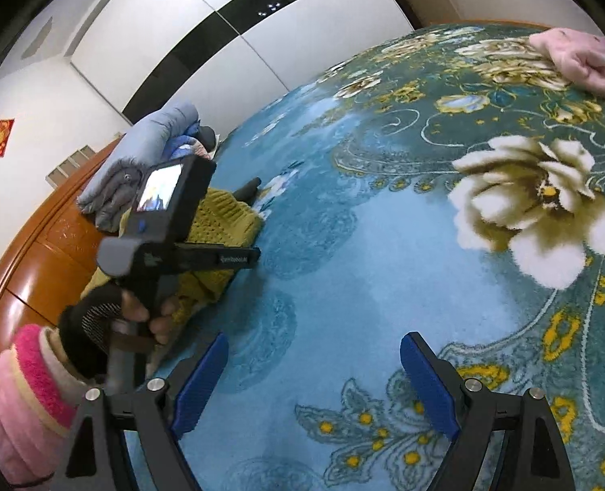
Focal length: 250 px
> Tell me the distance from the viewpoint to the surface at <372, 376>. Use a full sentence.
The camera sees the surface at <372, 376> at a depth of 12.8 cm.
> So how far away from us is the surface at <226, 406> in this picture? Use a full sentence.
The z-distance from the camera to the surface at <226, 406> is 17.9 cm.
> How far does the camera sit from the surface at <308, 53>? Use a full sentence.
The estimated depth of the surface at <308, 53> from the camera is 125.9 cm.
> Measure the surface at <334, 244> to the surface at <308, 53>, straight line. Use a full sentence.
Taking depth into account, the surface at <334, 244> and the surface at <308, 53> are 162.8 cm apart.
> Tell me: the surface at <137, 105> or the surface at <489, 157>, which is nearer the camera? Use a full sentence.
Of the surface at <137, 105> and the surface at <489, 157>, the camera is closer to the surface at <489, 157>.
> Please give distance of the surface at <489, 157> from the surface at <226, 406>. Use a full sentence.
Measured point to point, the surface at <489, 157> and the surface at <226, 406> are 32.4 cm apart.
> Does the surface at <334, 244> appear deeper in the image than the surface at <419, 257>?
yes
